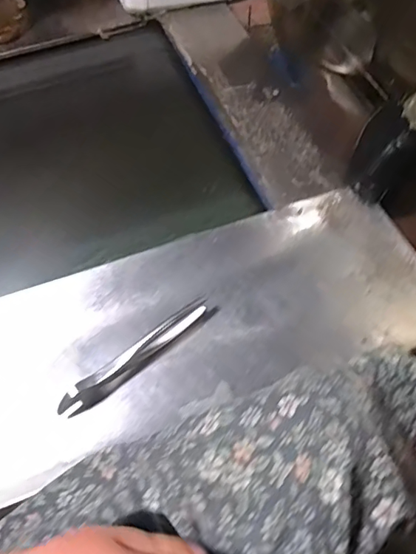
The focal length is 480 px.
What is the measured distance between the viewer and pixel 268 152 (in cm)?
70.2

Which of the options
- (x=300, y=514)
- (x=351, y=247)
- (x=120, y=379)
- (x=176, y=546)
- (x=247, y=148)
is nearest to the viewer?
(x=176, y=546)

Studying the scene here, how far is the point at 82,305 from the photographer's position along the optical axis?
57.5cm

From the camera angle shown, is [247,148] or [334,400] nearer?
[334,400]

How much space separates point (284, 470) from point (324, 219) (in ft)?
1.147

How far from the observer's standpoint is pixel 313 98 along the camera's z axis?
82.0 cm

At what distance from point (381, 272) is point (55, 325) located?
0.398 metres

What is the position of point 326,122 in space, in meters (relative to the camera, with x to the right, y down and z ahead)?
(0.196, -0.259, 0.797)

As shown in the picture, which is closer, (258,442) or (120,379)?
(258,442)

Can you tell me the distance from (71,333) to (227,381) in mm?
189

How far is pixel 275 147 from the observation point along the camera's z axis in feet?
2.320

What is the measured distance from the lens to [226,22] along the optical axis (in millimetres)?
901

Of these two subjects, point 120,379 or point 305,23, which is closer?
point 120,379

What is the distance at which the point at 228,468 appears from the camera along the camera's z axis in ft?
1.304

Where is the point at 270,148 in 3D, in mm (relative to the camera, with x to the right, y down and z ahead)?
(91, -192, 706)

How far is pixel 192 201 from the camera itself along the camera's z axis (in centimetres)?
67.5

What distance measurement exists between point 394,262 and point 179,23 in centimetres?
59.4

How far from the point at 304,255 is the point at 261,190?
0.113m

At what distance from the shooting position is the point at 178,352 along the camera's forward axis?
564mm

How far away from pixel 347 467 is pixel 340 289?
25.1cm

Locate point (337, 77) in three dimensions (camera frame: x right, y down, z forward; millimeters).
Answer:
(239, -373, 885)

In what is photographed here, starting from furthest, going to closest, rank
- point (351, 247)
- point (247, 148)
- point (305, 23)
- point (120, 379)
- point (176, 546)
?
1. point (305, 23)
2. point (247, 148)
3. point (351, 247)
4. point (120, 379)
5. point (176, 546)

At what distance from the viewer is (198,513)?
0.393 meters
